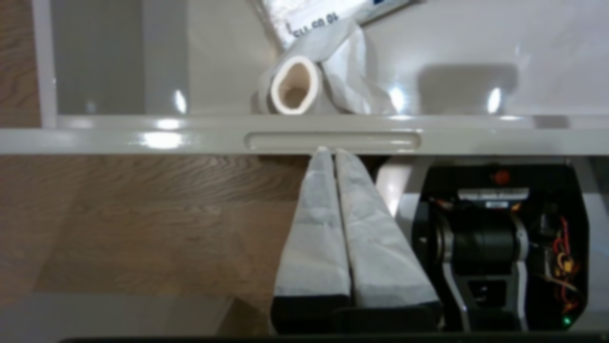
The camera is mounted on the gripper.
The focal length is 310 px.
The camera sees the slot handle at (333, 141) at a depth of 22.3 cm.
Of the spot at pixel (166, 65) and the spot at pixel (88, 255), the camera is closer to the spot at pixel (166, 65).
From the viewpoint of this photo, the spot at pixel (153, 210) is 83.9 cm away.
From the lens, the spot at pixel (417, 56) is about 41.6 cm away.
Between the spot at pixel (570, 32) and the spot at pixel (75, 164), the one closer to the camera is the spot at pixel (570, 32).
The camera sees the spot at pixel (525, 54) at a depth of 41.1 cm.
